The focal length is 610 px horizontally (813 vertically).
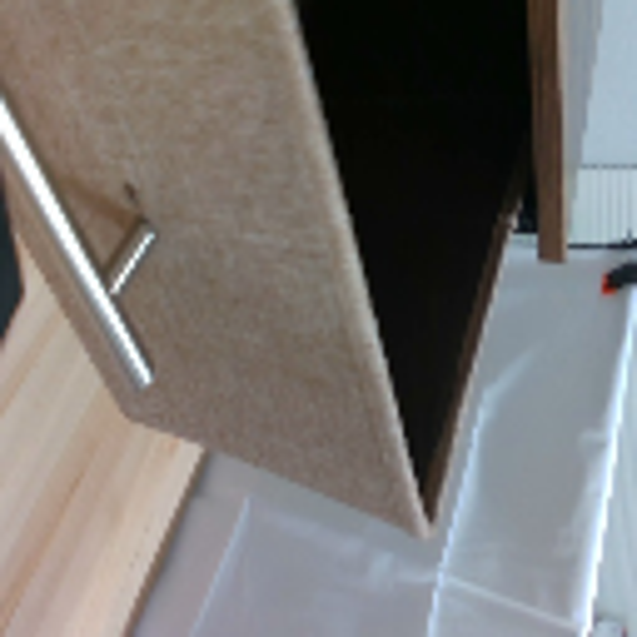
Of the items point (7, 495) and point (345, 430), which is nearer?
point (345, 430)

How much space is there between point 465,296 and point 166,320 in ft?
0.541

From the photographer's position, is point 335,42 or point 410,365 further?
point 335,42

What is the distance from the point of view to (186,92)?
190 millimetres

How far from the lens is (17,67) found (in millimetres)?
226

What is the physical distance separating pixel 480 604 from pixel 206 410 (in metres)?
0.408

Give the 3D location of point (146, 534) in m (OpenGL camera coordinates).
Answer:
(-0.201, -0.191, -0.722)

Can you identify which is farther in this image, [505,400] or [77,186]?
[505,400]

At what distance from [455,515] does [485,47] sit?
0.381 m

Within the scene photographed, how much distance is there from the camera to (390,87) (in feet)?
1.544

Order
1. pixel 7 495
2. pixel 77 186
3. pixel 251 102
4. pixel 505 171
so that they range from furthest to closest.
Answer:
1. pixel 7 495
2. pixel 505 171
3. pixel 77 186
4. pixel 251 102

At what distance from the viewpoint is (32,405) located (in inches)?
22.87

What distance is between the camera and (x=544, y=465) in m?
0.673

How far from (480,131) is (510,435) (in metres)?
0.361

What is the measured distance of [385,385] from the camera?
234mm

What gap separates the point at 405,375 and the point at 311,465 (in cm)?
6.7

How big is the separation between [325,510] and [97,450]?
253mm

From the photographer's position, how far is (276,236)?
0.210 m

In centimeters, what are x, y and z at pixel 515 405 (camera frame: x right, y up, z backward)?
(22.7, -7.7, -71.8)

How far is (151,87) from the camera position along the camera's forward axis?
0.196 meters

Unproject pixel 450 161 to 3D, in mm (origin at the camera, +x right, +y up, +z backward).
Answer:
(87, 77, -409)

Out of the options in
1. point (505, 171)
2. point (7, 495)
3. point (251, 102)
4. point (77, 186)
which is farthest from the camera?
point (7, 495)

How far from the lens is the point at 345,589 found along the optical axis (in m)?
0.645
